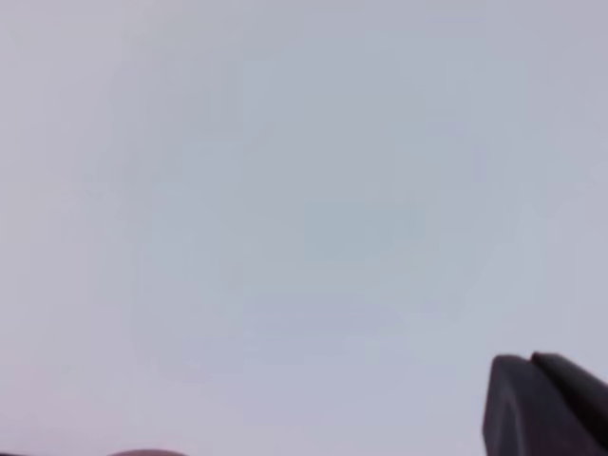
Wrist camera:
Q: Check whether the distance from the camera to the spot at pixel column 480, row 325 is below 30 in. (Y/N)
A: Y
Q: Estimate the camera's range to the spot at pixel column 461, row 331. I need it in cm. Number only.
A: 49.2
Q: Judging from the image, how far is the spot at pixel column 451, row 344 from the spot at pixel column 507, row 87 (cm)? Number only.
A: 21.3
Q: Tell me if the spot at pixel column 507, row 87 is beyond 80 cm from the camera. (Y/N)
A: N
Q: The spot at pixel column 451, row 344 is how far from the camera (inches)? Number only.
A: 19.5
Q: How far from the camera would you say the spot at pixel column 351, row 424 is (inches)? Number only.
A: 20.3
